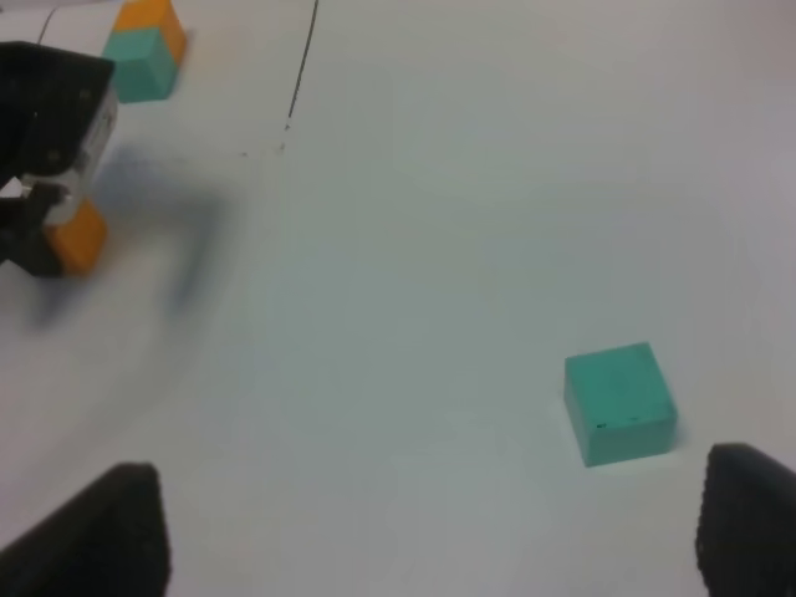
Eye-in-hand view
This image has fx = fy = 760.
**Question:** In the real world, how wide is the teal-green cube at (618, 403), in inches?
**Answer:** About 1.9 inches.

**Question:** Find the distance between the framed orange-and-teal template at (143, 51) and the camera. (Unit: inches)
**Answer:** That's 23.0 inches.

**Question:** Which is closer to where the photo was taken from, the teal-green cube at (618, 403) or the orange cube at (78, 238)?
**Answer:** The teal-green cube is nearer.

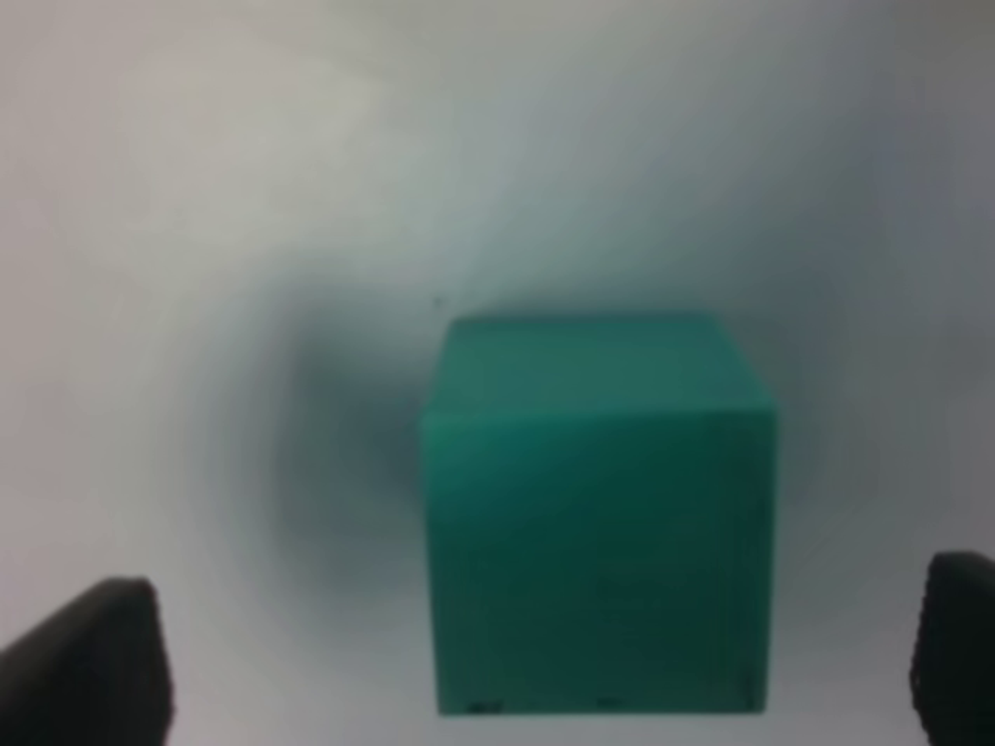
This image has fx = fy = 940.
**Question:** In the real world, how wide is the teal cube at (599, 515), in inches?
**Answer:** About 1.5 inches.

**Question:** Find the distance between the teal cube at (599, 515) and the camera. (Unit: inches)
**Answer:** That's 4.1 inches.

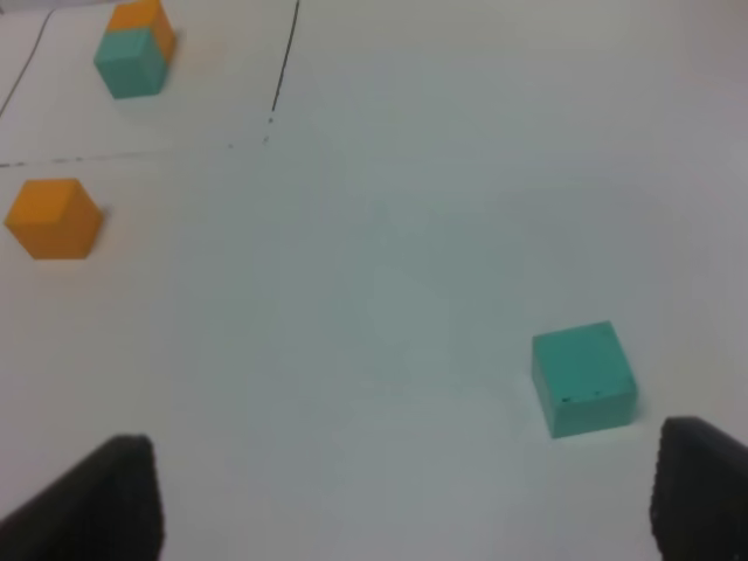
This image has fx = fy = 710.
**Question:** Find the distance between the teal-green cube at (584, 378) and the camera. (Unit: inches)
**Answer:** That's 13.8 inches.

